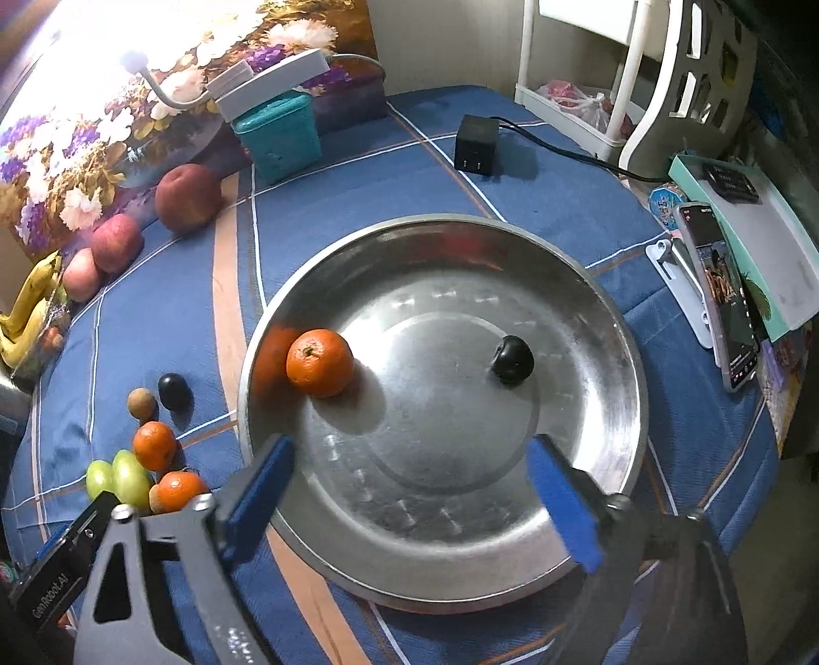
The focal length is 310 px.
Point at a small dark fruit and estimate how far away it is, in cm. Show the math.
Pixel: (512, 358)
Edges: (503, 383), (524, 340)
Apparent size = √((524 − 503)² + (383 − 340)²) = 48 px
Real size ≈ 2.8 cm
Depth = focal length × real size / apparent size = 310 × 2.8 / 48 = 18.1 cm
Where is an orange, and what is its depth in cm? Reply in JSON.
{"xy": [320, 362], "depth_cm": 16.3}
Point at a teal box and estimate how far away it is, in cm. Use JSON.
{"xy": [279, 133], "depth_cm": 23.4}
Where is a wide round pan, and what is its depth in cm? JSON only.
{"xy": [486, 465], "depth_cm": 16.7}
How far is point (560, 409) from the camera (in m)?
0.174
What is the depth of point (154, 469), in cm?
15.4
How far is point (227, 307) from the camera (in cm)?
21.7
